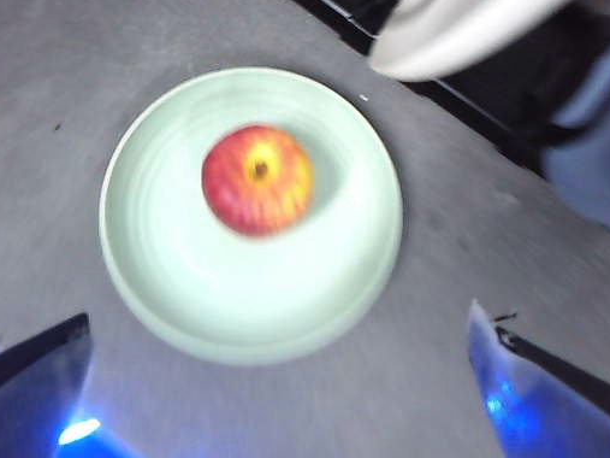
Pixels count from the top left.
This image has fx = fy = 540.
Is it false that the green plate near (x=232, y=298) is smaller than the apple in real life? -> yes
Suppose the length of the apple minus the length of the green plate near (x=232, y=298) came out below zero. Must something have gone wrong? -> no
